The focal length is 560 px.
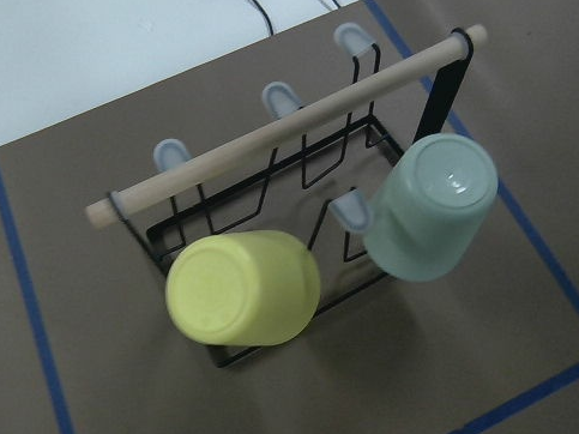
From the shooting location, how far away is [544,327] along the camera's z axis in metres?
0.451

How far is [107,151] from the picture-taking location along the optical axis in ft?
1.585

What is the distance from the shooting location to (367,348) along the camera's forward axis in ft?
1.424

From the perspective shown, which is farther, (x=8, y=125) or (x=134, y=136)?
(x=8, y=125)

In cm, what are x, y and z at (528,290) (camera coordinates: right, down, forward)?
(19.7, 6.1, 46.1)

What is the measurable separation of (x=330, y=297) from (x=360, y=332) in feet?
0.118

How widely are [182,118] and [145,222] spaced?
105 mm

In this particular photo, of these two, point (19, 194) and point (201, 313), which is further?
point (19, 194)

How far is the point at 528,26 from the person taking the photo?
0.571 meters

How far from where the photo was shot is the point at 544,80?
547mm

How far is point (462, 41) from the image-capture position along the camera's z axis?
0.327 meters

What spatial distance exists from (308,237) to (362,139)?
0.109 metres

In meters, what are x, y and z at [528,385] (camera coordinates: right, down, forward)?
(0.185, 0.131, 0.431)

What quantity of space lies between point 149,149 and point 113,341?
0.552ft

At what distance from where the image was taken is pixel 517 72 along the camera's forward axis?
0.548 m

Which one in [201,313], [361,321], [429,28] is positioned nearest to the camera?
[201,313]

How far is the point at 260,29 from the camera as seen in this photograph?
2.095 ft

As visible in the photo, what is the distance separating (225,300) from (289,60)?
0.312m

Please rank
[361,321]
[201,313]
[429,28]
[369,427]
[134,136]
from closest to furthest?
[201,313] < [369,427] < [361,321] < [134,136] < [429,28]

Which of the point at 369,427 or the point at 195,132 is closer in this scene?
the point at 369,427

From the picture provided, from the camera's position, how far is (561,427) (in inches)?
16.52

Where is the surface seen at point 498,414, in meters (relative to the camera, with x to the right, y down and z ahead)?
(0.158, 0.149, 0.420)

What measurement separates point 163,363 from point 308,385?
11.1 centimetres
